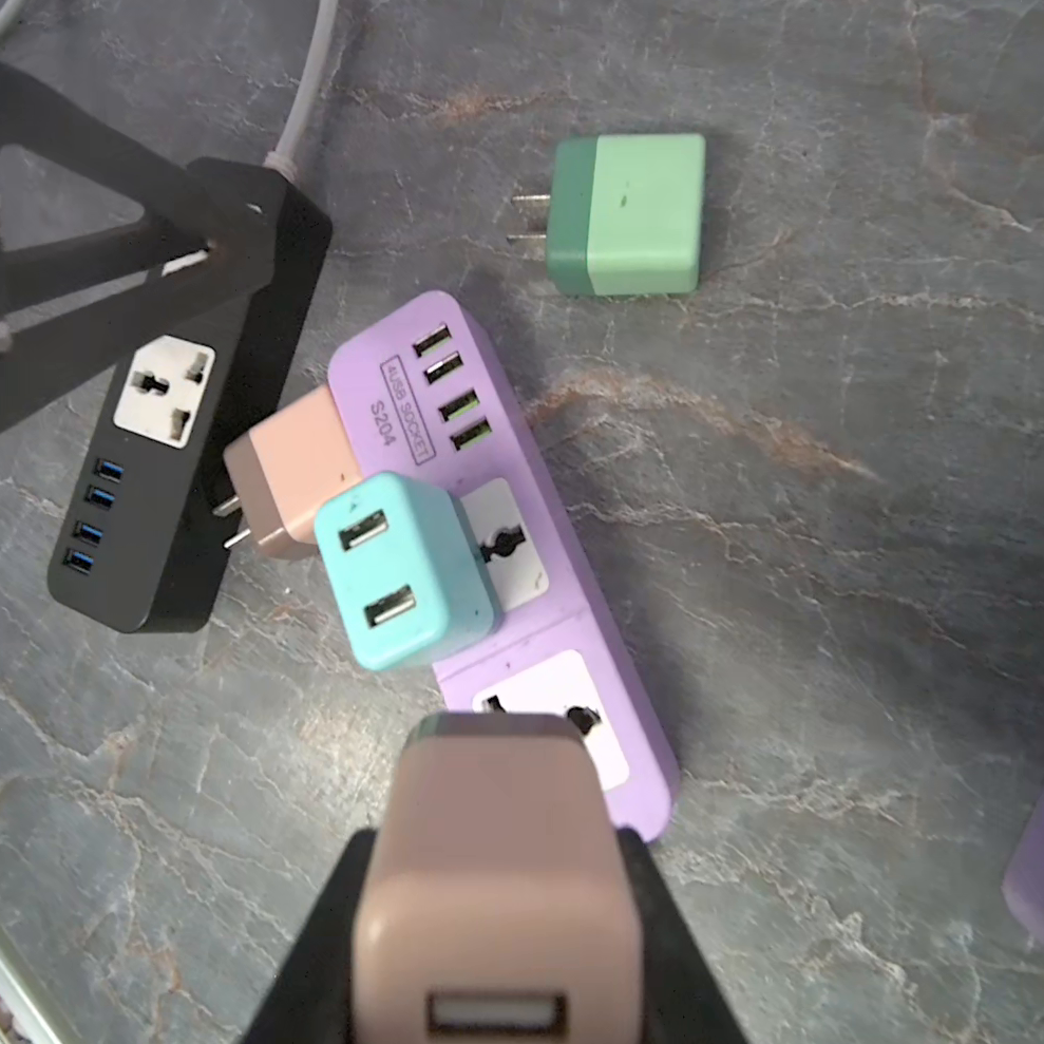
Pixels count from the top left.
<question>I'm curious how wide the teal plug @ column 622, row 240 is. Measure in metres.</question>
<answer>0.045</answer>
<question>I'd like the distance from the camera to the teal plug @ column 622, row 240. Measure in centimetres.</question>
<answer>21.2</answer>
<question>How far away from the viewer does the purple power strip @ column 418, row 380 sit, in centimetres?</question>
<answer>22.1</answer>
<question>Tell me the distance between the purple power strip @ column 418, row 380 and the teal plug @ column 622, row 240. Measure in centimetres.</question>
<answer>7.3</answer>
